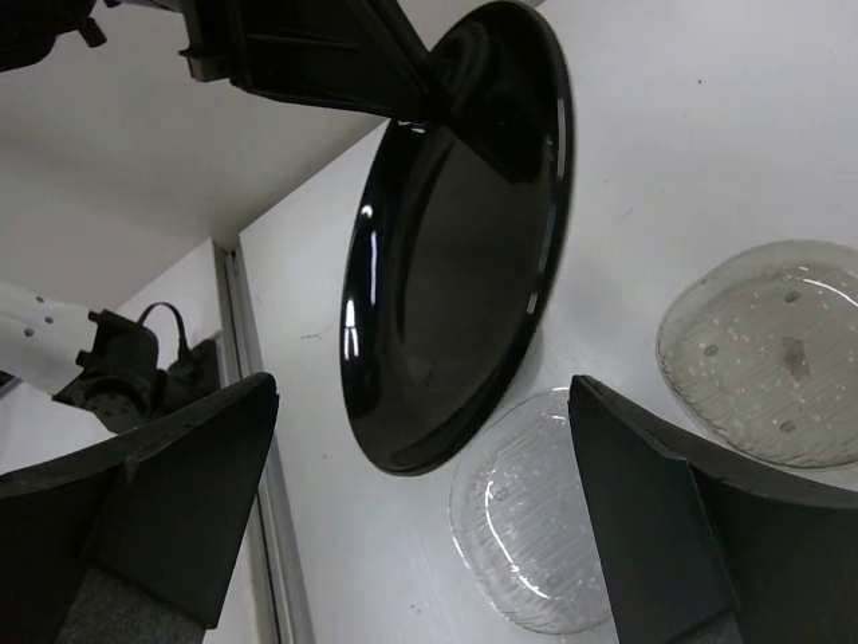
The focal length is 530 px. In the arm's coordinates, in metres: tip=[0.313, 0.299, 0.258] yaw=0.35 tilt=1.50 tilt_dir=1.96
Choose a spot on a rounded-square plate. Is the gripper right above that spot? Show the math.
Rounded-square plate: pixel (771, 349)
Where the gripper would land: (604, 553)
Gap right in the image ≈ 0.126 m
Gap up in the image ≈ 0.109 m
Image right, in the arm's axes = (cos(yaw), sin(yaw)) = (cos(0.35), sin(0.35)) = (0.939, 0.343)
Image up, in the arm's axes = (-sin(yaw), cos(yaw)) = (-0.343, 0.939)
Move = gap right × image right + gap up × image up = 0.126 × (0.939, 0.343) + 0.109 × (-0.343, 0.939) = (0.081, 0.146) m
Goal = tip + move = (0.313, 0.299) + (0.081, 0.146) = (0.394, 0.445) m
Length of the move = √(0.081² + 0.146²) = 0.167 m
Lined up (within 0.02 m)? 0.167 ≥ 0.02, so no
